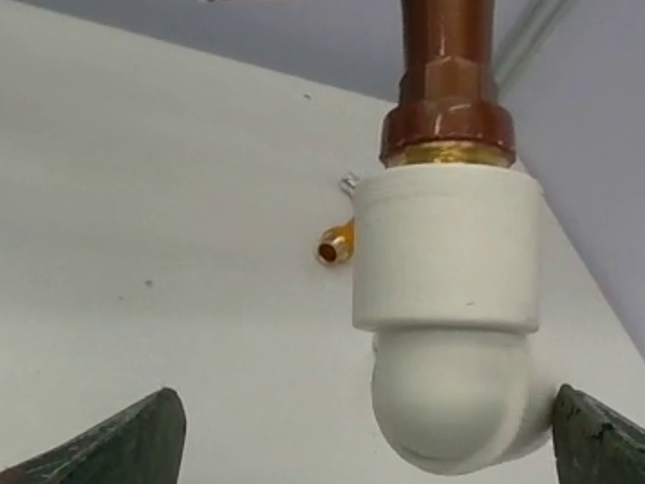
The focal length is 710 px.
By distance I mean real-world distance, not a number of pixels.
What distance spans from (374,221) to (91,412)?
0.300 metres

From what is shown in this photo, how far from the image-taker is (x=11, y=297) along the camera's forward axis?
0.414 metres

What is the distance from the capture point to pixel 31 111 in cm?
53.1

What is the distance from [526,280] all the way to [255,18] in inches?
27.10

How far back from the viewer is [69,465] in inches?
4.00

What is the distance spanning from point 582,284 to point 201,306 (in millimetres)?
426

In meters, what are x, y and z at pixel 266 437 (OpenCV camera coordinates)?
(-0.033, 0.117, 0.418)

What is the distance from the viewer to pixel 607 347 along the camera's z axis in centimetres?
65.6

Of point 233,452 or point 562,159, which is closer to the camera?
point 233,452

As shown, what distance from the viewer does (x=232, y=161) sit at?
1.950 ft

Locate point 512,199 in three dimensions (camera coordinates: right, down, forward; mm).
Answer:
(35, -8, 128)

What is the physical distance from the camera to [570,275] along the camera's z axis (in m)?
0.715

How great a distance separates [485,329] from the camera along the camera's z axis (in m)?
0.125

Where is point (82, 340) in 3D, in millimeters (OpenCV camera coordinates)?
(-136, 57, 413)

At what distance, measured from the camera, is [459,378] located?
123mm

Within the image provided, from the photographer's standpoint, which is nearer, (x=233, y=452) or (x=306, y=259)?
(x=233, y=452)

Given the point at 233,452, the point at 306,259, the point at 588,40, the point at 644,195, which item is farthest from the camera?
the point at 588,40

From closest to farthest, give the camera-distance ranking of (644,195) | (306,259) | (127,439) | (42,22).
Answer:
(127,439) → (306,259) → (42,22) → (644,195)

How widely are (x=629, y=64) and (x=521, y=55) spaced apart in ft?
0.517

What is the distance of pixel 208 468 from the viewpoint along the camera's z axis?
0.388m

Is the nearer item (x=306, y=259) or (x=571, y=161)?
(x=306, y=259)

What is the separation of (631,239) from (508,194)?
2.134 feet

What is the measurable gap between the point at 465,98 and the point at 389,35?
2.363 ft
